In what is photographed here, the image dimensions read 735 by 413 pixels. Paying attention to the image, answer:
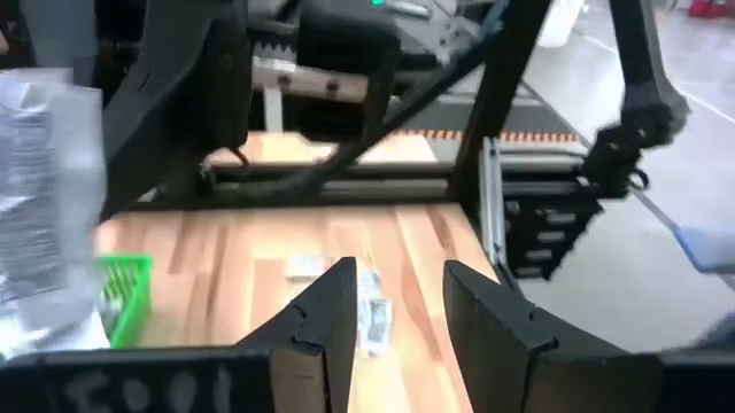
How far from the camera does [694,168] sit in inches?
95.25

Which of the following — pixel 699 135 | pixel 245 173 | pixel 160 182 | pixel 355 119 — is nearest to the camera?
pixel 160 182

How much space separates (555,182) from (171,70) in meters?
0.565

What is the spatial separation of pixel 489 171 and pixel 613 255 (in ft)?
5.265

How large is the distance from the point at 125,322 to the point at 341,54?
271 mm

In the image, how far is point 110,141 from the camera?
0.100 m

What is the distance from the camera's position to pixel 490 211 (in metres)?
0.466

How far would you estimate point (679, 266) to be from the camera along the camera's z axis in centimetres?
170.6

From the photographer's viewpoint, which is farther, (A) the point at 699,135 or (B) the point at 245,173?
(A) the point at 699,135

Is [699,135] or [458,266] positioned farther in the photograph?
[699,135]

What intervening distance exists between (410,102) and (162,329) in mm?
333

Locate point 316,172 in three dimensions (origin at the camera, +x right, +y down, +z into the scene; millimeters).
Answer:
(-68, -47, 466)

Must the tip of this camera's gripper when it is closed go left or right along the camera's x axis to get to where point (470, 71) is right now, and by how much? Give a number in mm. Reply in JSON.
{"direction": "right", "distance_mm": 95}

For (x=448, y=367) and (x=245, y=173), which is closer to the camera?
(x=448, y=367)

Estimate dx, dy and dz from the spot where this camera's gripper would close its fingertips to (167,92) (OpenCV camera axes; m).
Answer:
(-0.072, -0.055, 0.003)

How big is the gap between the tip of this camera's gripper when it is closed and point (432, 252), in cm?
34.8

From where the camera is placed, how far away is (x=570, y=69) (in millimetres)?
3322

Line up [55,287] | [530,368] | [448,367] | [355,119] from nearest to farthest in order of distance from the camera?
1. [530,368]
2. [55,287]
3. [355,119]
4. [448,367]

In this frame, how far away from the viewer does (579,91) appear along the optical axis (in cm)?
295.8

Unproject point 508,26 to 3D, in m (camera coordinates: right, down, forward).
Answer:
(0.137, -0.183, 0.369)

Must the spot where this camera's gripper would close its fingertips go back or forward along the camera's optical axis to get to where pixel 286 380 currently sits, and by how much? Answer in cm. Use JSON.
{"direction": "back", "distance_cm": 6.8}

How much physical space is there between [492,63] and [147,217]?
42.8cm

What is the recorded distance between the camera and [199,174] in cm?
44.3

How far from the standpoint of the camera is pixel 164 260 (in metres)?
0.394

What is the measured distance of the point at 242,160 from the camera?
50.0cm

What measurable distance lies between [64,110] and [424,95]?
356 mm

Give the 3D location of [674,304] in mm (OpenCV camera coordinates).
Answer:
(1270, 396, 1537)
